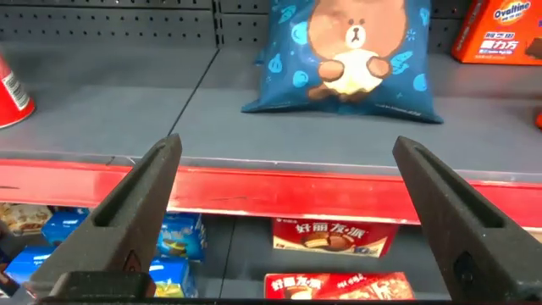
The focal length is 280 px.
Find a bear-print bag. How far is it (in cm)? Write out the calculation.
Location: (343, 56)
Opposite edges: (262, 61), (426, 61)
Apparent span = 426 - 262 = 164 px
Actual span ≈ 16.3 cm
Distance = focal length × actual span / apparent span = 280 × 16.3 / 164 = 27.8 cm
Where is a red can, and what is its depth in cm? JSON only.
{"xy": [18, 106], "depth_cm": 28.6}
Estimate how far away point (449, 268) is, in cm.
8.5
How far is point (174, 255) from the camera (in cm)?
61.0
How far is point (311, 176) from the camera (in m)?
0.238
